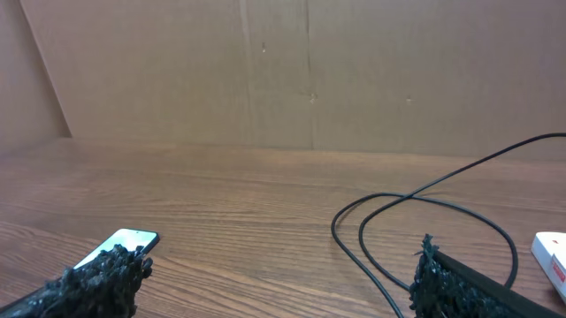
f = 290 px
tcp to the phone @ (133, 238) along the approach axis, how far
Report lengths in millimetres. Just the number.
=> 250
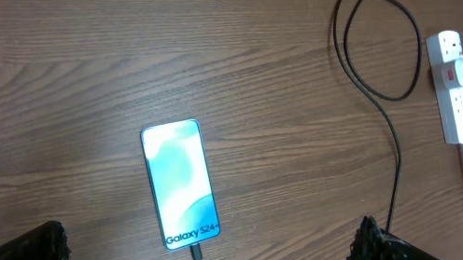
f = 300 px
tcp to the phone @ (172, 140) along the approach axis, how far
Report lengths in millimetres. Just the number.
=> 274
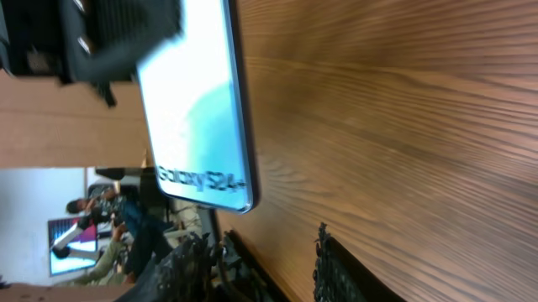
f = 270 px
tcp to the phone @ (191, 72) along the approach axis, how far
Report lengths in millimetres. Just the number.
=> 51
